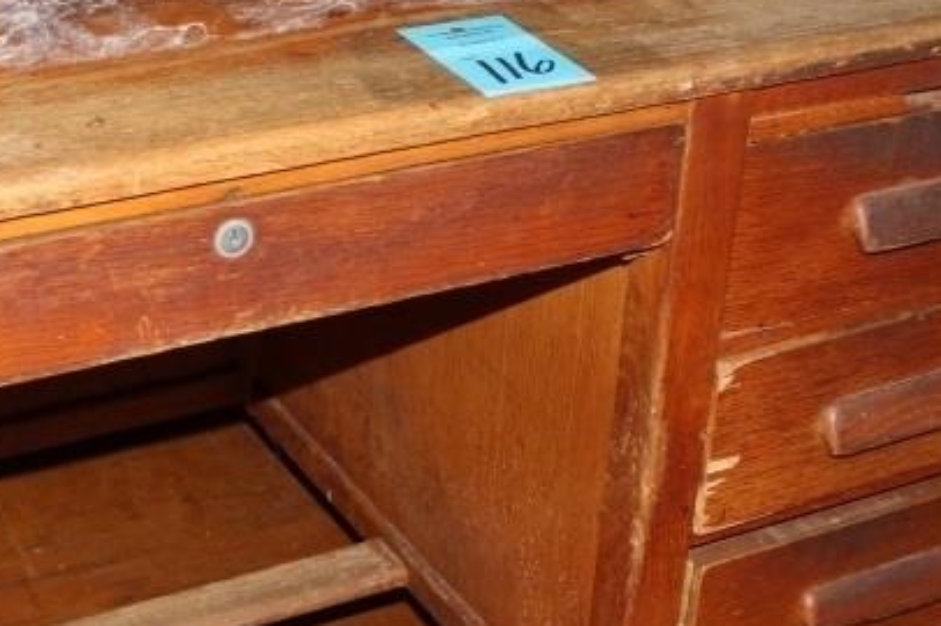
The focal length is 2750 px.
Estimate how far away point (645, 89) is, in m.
1.720
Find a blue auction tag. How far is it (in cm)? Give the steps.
Location: (494, 56)
Edge pixels: (397, 31), (594, 79)
Size in pixels = √((594 - 397)² + (79 - 31)²) = 203 px
Physical size ≈ 12.8 cm
Depth = focal length · physical size / size in pixels = 2750 · 12.8 / 203 = 173.4 cm
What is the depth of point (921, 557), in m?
2.058
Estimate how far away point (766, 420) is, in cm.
192.4
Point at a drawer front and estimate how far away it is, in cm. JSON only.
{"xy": [158, 286], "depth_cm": 165.8}
